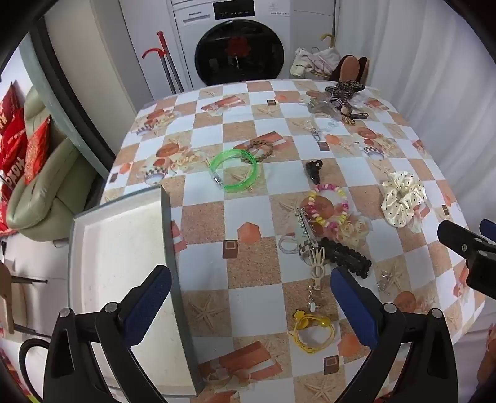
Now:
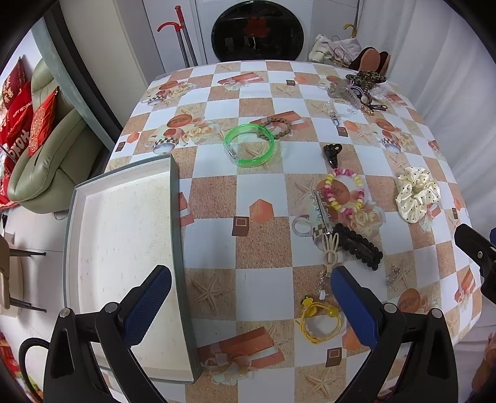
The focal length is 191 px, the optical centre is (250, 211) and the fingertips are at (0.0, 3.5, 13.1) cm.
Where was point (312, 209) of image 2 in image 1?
[297, 226]
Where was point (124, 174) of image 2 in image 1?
[119, 205]
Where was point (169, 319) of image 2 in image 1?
[169, 338]
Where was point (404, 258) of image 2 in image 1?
[394, 262]
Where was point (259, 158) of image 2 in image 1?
[243, 182]
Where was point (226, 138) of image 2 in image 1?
[212, 165]
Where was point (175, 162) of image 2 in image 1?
[165, 192]
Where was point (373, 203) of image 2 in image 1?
[358, 213]
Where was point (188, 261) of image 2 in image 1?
[184, 285]
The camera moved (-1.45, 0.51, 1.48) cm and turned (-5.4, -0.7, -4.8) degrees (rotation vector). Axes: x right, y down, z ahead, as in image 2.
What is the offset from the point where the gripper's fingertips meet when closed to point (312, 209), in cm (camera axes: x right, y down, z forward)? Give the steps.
Same point in image 1: (297, 226)
Lens distortion: too large to triangulate
Depth ≈ 24.1 cm
Right of the camera ≈ 8.1 cm
Down from the camera ≈ -0.3 cm
From the fingertips = (right, down, depth) − fingertips = (8.1, -0.3, 24.1) − (0.0, 3.5, 13.1) = (8.1, -3.8, 11.0) cm
Between the fingers? no
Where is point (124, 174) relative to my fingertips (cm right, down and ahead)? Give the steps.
Same point in image 1: (119, 205)
Lens distortion: too large to triangulate
Depth ≈ 25.5 cm
Right of the camera ≈ -20.2 cm
Down from the camera ≈ -5.9 cm
From the fingertips = (right, down, depth) − fingertips = (-20.2, -5.9, 25.5) − (0.0, 3.5, 13.1) = (-20.2, -9.4, 12.4) cm
Between the fingers? no
